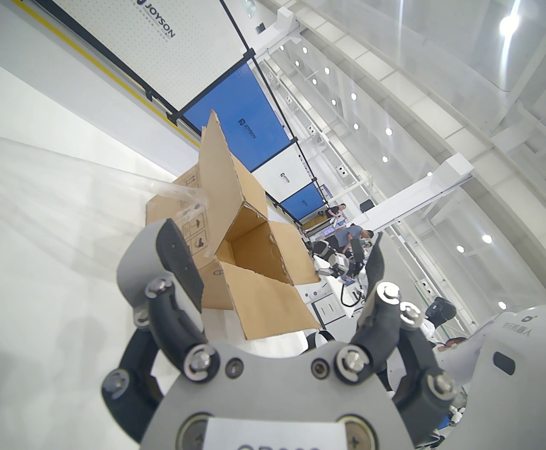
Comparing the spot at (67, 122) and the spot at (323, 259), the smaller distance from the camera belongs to the spot at (67, 122).
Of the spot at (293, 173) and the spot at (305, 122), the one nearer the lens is the spot at (293, 173).
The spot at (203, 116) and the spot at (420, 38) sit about 5.4m from each other.
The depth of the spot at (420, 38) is 4.2m.
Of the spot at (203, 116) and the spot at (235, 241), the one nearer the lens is the spot at (235, 241).
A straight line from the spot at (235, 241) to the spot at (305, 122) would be 7.0m long.
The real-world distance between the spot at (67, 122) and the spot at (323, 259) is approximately 0.7m.
